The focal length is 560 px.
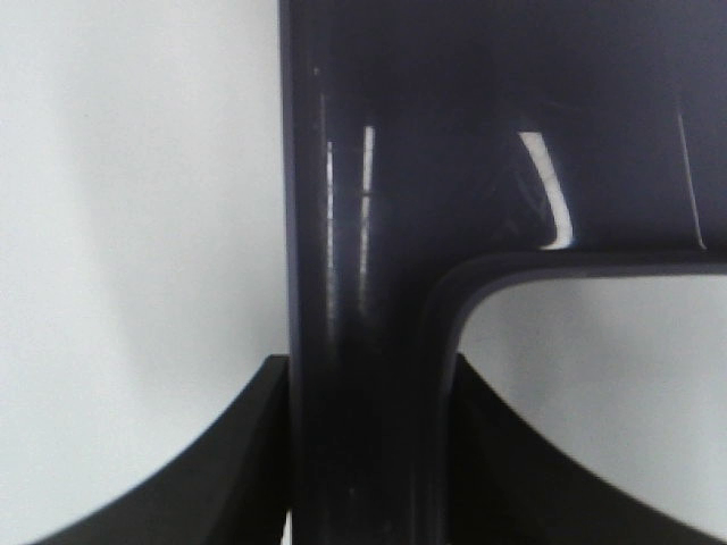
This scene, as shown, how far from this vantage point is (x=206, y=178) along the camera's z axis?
0.545ft

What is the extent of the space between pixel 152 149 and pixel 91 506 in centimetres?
11.9

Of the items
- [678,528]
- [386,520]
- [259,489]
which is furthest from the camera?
[386,520]

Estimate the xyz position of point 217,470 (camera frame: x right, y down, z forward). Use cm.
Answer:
(-1.9, 3.0, 7.6)

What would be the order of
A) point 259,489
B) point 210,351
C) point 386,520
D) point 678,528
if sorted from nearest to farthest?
point 678,528 < point 259,489 < point 386,520 < point 210,351

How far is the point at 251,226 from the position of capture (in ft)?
0.549

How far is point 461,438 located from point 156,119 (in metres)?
0.125

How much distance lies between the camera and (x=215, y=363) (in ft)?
0.572

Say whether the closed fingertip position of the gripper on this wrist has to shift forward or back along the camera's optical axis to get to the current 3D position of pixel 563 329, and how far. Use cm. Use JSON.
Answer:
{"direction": "forward", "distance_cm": 4.1}

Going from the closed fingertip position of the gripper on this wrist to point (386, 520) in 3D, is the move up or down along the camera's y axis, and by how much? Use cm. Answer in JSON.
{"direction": "down", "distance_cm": 3.3}

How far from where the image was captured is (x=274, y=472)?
9.7 cm

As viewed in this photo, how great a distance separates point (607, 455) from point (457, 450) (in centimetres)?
8.9

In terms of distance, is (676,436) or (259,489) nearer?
(259,489)

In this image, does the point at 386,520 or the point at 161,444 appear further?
the point at 161,444

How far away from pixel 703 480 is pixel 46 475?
0.670 ft

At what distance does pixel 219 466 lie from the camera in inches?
3.03

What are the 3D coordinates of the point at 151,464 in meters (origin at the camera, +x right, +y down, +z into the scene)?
(-0.067, 0.069, 0.180)

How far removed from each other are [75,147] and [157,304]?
0.173ft

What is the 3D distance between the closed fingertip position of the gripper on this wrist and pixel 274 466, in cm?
2.9

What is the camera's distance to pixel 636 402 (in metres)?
0.162

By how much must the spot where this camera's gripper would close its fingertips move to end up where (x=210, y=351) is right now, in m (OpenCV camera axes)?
(-0.047, 0.000, 0.053)

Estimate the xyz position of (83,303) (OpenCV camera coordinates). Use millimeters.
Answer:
(-86, 17, 176)

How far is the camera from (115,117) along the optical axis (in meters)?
0.166

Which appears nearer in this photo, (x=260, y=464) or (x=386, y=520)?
(x=260, y=464)

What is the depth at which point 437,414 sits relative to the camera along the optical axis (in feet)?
0.375

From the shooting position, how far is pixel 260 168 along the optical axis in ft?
0.539
